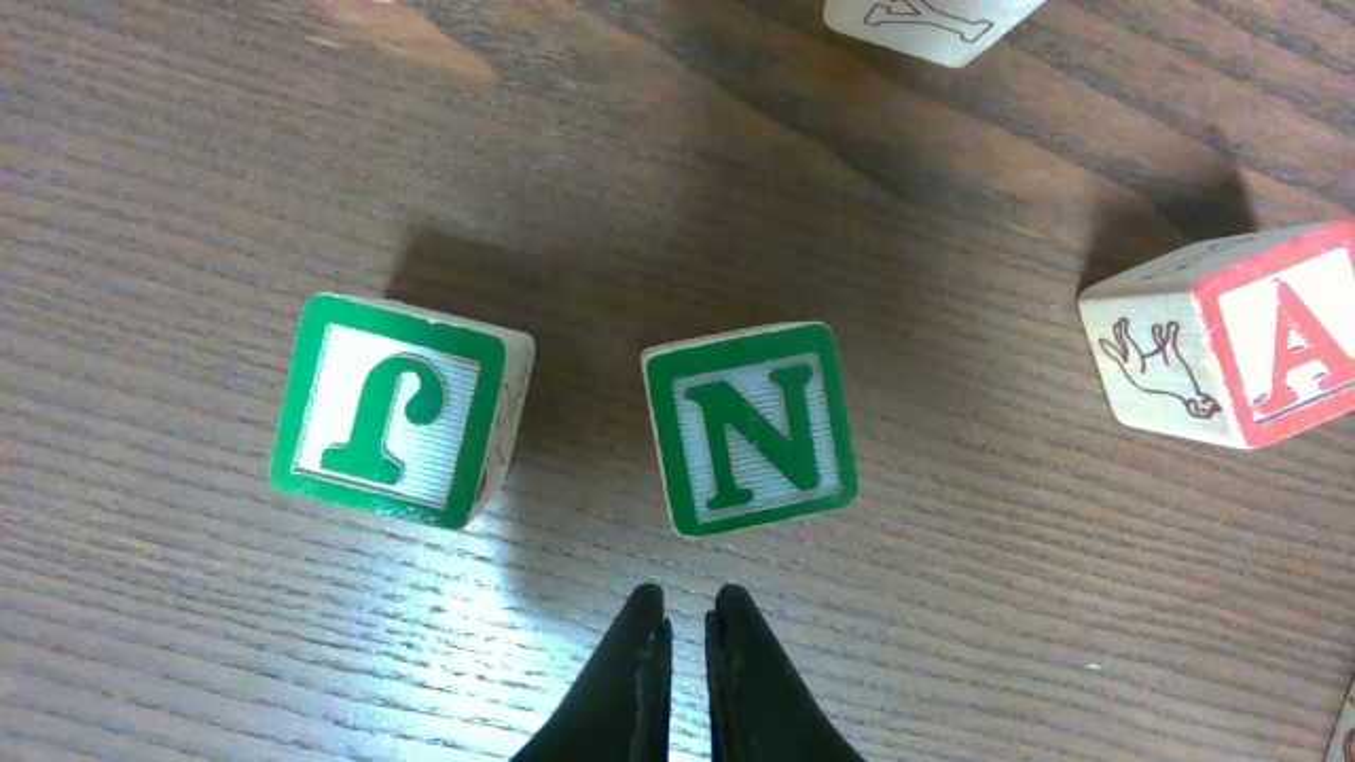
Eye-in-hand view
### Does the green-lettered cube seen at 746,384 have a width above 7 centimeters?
nope

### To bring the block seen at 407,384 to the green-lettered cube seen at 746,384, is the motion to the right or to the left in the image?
right

